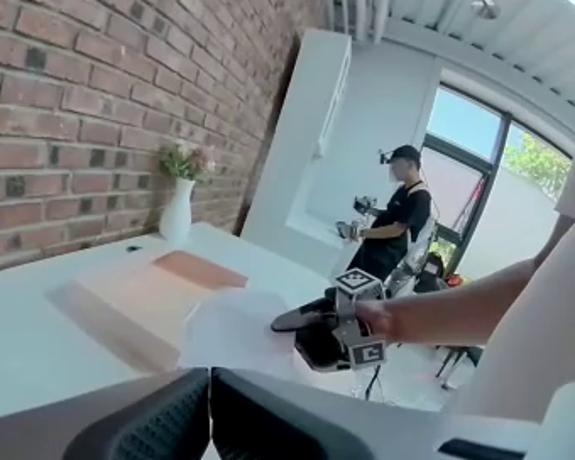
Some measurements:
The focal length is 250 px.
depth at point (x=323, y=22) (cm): 205.6
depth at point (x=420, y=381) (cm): 208.4
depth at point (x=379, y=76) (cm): 260.0
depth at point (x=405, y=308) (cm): 39.0
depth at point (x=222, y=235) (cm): 105.2
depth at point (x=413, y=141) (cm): 269.4
